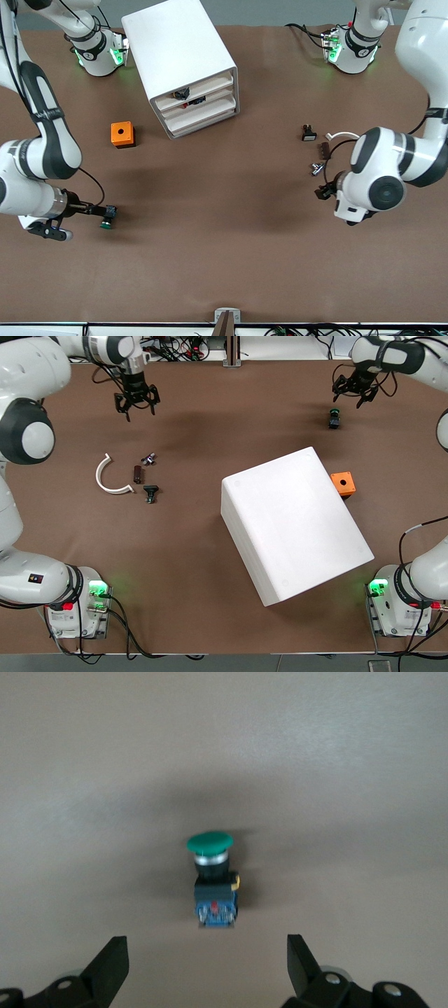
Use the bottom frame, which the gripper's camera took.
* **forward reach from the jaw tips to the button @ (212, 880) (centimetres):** 8
